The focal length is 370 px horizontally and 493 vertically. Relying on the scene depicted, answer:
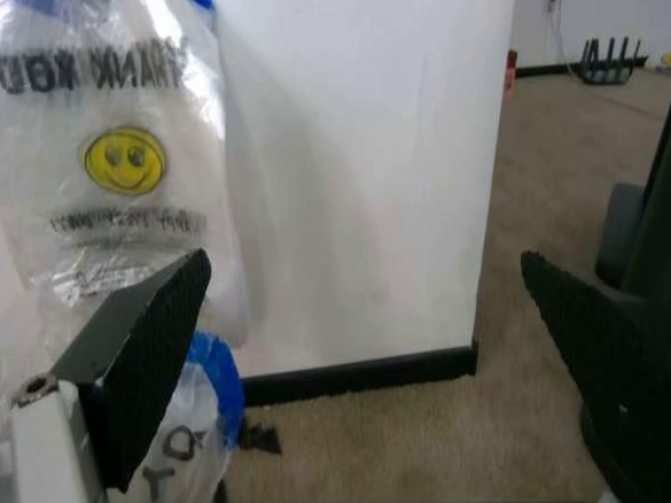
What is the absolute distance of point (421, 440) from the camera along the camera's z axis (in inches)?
24.25

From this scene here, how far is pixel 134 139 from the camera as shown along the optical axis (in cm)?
44.4

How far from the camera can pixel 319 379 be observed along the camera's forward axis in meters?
0.667

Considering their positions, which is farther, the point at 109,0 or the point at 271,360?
the point at 271,360

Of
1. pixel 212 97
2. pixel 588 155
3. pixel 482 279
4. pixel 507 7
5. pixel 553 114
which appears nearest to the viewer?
pixel 212 97

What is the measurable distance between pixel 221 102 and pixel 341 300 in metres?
0.320

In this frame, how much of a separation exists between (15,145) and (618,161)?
6.136 ft

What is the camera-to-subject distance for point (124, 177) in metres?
0.462

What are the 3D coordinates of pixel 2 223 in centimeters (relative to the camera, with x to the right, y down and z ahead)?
(-42.5, -2.7, 45.9)

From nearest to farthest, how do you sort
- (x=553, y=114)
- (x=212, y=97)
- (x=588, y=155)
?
(x=212, y=97) < (x=588, y=155) < (x=553, y=114)

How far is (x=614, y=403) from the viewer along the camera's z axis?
0.085m

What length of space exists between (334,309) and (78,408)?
0.563 m

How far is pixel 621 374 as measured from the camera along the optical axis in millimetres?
83

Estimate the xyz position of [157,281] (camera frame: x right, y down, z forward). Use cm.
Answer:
(-4.7, 0.6, 9.6)

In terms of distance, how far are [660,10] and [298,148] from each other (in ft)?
10.146

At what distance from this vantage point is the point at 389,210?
0.575m

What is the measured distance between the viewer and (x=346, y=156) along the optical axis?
1.763 feet

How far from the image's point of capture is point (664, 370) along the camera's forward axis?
7.3 cm

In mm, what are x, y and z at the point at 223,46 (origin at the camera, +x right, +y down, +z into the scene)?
(-142, -193, 465)

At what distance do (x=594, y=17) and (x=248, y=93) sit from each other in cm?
282.1

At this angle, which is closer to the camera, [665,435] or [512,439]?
[665,435]

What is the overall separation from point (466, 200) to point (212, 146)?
38.6cm

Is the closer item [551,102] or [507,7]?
[507,7]
